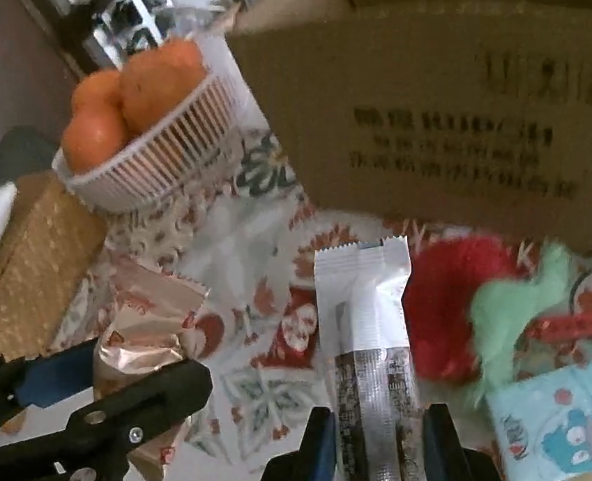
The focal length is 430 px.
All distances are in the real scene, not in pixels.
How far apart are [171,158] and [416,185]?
0.840 ft

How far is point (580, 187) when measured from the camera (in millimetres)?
178

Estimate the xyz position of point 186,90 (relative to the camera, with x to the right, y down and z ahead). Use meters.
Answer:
(-0.107, -0.142, 0.382)

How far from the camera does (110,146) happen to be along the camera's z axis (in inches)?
15.09

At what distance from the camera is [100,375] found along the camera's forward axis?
131mm

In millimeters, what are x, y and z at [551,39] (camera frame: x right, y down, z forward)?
(91, -82, 130)

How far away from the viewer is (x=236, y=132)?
1.486 feet

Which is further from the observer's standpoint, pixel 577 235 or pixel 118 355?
pixel 577 235

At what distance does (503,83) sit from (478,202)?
0.087 metres

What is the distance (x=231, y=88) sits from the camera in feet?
1.426

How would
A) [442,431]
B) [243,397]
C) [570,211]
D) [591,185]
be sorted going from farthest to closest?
[243,397]
[570,211]
[591,185]
[442,431]

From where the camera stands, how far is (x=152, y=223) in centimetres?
42.2

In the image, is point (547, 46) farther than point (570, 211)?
No

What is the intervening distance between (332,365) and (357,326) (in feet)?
0.043

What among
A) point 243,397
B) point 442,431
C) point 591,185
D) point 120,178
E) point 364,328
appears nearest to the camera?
point 442,431

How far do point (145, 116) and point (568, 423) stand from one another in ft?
1.298

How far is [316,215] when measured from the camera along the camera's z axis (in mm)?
324

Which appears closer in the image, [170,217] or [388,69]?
[388,69]

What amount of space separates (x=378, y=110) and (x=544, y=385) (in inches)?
6.20

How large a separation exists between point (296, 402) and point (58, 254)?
310mm

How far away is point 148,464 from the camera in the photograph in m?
0.134

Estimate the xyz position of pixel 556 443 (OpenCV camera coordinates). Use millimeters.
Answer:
(110, 85, 144)

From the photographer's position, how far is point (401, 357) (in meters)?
0.111
